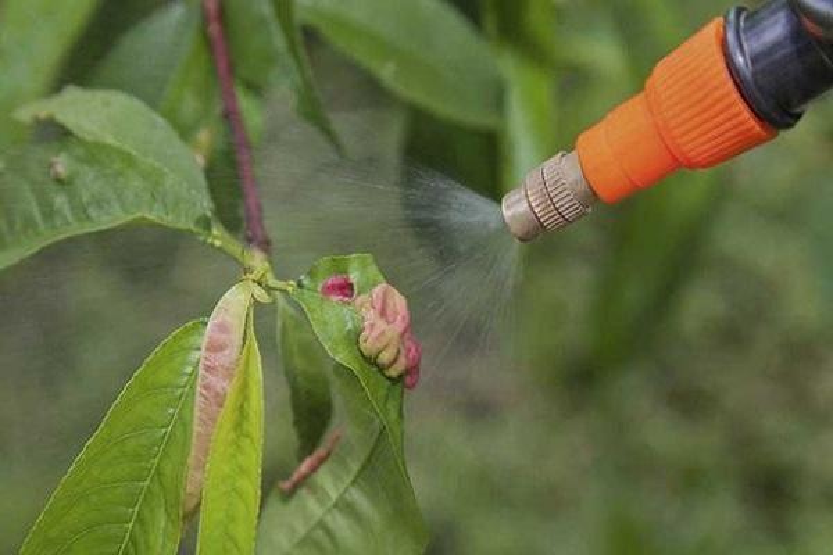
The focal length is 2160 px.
Query: Actual length of the orange plastic sprayer body, please. Answer in cm.
Result: Approx. 4.2 centimetres.
Query: Check whether the width of the orange plastic sprayer body is under 1 centimetre.
Result: No.
Query: What is the true length of the curled leaf at pixel (x=215, y=380), not its size in pixels (cm)?
Result: Approx. 5.4 centimetres.
Query: Compute the norm of the vector from the threaded metal nozzle at pixel (x=549, y=199) to the orange plastic sprayer body at pixel (x=672, y=122). Answer in cm.
Result: Approx. 3.5 centimetres.
Query: Need the threaded metal nozzle at pixel (x=549, y=199)'s length. Answer in cm.
Result: Approx. 2.2 centimetres.
